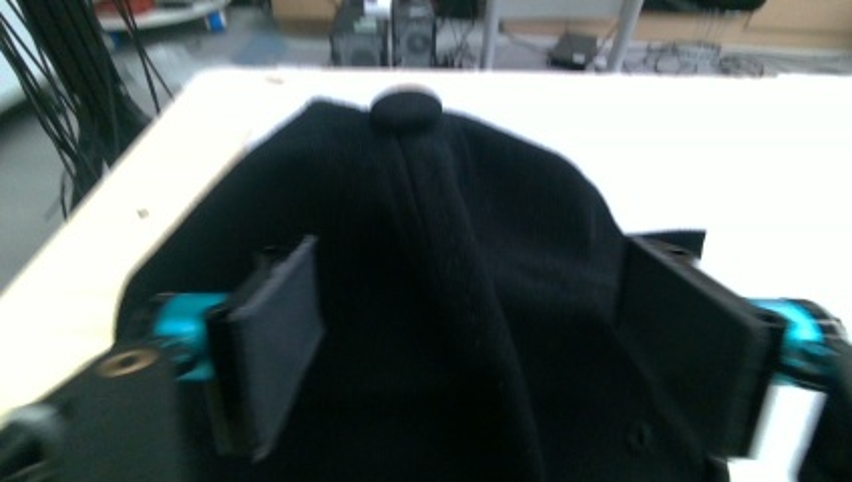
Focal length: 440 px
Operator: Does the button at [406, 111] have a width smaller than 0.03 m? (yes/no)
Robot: yes
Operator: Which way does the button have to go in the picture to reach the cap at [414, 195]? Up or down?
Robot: down
